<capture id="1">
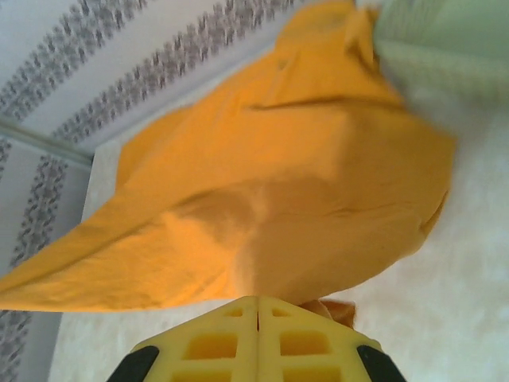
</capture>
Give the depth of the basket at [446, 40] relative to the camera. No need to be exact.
About 14 in
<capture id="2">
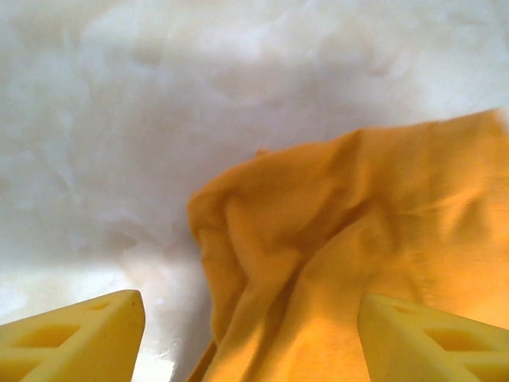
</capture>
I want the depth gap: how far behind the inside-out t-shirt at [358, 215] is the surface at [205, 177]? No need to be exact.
About 1 in
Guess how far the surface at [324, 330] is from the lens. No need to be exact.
About 4 in
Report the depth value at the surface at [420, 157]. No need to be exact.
About 4 in
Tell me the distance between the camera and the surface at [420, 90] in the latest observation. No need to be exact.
About 6 in
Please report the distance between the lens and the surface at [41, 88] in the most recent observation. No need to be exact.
About 5 in
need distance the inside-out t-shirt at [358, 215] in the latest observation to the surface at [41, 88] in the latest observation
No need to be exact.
About 5 in
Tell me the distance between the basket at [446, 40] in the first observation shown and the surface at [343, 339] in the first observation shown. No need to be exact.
About 16 in
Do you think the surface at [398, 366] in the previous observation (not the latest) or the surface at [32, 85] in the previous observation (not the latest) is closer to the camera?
The surface at [398, 366] in the previous observation (not the latest)
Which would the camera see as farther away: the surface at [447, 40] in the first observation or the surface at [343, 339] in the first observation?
The surface at [447, 40] in the first observation
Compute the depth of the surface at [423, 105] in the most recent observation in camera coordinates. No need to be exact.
About 6 in
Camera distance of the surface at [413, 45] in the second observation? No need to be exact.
About 6 in
